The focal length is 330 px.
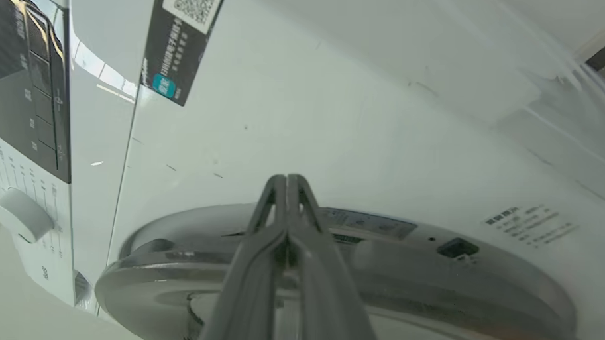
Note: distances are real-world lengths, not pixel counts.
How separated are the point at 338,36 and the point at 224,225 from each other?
15.5 cm

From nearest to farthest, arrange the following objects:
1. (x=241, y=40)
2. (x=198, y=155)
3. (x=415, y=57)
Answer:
1. (x=241, y=40)
2. (x=415, y=57)
3. (x=198, y=155)

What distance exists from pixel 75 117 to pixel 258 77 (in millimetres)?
124

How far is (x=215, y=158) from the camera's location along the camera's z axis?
7.67 inches

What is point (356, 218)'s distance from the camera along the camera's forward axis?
8.59 inches

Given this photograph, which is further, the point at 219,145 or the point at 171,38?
the point at 219,145

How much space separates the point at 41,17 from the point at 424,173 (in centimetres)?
21.2

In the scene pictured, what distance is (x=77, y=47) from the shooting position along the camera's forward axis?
15.4 centimetres

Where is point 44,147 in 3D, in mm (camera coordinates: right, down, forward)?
(-182, -16, 216)

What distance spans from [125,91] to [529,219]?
24.4cm

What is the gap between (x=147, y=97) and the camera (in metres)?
0.169

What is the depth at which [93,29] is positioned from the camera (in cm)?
14.6

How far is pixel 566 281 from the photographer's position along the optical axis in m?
0.249

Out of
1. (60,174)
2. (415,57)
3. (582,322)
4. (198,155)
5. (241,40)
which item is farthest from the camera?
(582,322)

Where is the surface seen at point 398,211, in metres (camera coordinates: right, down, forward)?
(0.060, 0.026, 0.211)

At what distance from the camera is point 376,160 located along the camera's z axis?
0.182 m

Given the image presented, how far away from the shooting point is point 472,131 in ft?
0.545

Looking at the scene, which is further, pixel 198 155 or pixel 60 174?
pixel 60 174

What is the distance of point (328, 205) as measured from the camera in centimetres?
21.2

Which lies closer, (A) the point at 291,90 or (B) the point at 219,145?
(A) the point at 291,90

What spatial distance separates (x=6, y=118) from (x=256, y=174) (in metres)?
0.179

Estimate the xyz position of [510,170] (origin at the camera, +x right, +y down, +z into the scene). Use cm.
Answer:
(11.0, 0.0, 18.0)

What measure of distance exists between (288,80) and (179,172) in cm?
10.2
